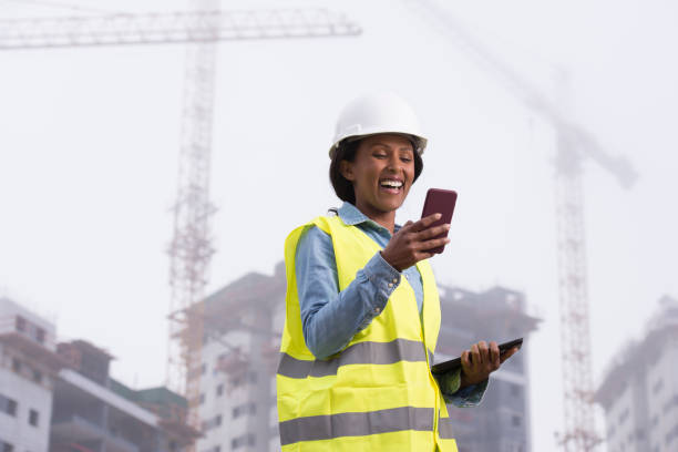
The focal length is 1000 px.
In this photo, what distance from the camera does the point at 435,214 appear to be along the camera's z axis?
91.2 inches

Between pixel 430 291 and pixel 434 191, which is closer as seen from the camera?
pixel 434 191

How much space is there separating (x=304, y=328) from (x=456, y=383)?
538 millimetres

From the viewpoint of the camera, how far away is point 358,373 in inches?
97.7

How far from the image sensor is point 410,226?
91.8 inches

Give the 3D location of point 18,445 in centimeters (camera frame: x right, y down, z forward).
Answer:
(-2003, 1373, 6234)

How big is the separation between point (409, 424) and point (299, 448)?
0.28m

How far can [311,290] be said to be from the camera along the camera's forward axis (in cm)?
261

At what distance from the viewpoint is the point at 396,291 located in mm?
2643

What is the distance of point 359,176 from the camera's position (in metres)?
2.86

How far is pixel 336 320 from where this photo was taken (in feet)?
8.01

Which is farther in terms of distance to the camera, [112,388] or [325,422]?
[112,388]

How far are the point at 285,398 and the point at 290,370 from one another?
0.33 feet

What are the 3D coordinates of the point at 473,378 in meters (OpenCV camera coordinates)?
(0.38, 0.43, 2.84)

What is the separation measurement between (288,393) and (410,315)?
14.9 inches

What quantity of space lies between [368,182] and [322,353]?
563mm

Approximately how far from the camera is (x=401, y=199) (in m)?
2.88

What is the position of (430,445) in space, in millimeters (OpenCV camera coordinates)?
(227, 547, 2482)

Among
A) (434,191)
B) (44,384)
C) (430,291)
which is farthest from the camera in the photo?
(44,384)

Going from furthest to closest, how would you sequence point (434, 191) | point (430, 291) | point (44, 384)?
1. point (44, 384)
2. point (430, 291)
3. point (434, 191)

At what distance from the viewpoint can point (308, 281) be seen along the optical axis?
103 inches

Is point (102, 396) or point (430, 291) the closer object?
point (430, 291)

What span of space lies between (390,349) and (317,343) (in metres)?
0.20
